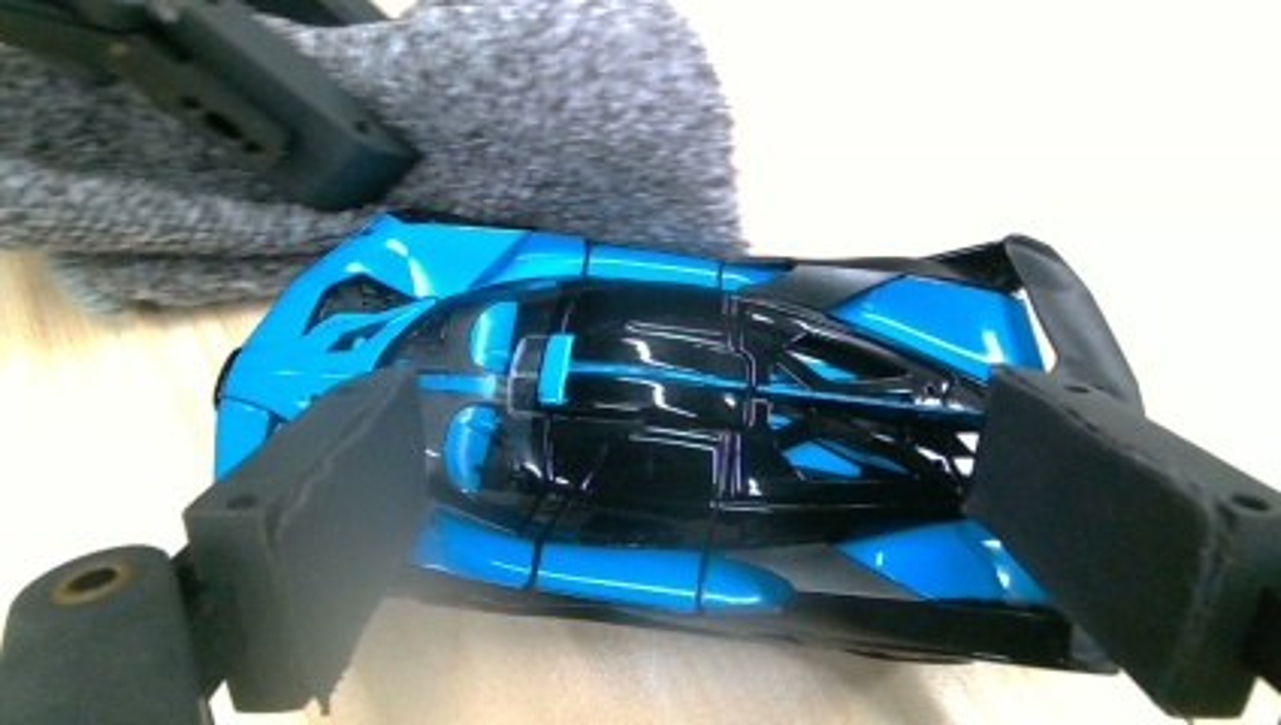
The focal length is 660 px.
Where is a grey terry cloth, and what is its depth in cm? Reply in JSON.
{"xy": [554, 98], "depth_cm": 11.4}
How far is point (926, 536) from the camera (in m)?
0.093
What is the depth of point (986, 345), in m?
0.105
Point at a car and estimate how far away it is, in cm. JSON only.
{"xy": [705, 415], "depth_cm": 9.4}
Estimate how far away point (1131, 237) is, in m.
0.155
